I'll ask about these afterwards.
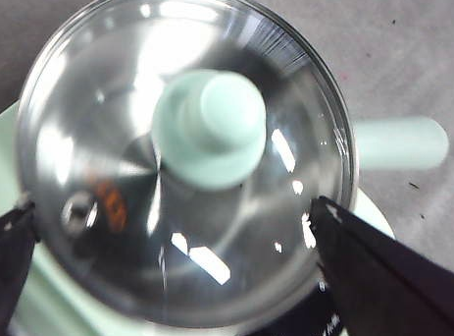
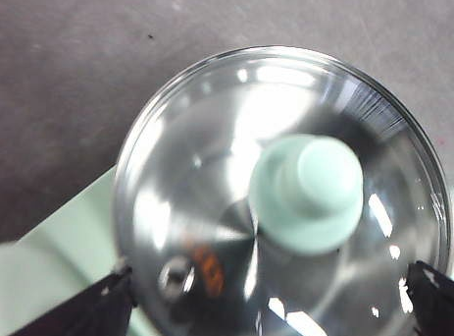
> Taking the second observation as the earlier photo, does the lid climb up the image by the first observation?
yes
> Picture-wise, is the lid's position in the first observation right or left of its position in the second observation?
left
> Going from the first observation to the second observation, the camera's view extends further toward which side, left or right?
left
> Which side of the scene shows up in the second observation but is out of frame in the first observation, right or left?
left
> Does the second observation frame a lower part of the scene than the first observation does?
no
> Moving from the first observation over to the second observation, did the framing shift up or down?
up
